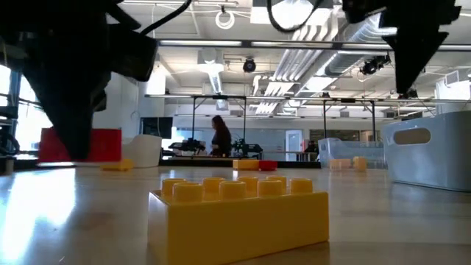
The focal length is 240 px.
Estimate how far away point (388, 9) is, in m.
0.23
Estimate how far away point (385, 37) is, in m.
0.28
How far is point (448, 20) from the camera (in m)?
0.21
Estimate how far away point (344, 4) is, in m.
0.30
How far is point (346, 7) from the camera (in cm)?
30.8
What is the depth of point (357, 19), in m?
0.31
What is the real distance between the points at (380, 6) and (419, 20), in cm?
8.4
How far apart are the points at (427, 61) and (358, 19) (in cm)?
9.5
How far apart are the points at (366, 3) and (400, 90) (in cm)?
11.7
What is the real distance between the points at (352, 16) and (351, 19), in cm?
0.3
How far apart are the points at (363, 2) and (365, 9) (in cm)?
1.2
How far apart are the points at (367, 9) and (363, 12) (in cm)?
0.5
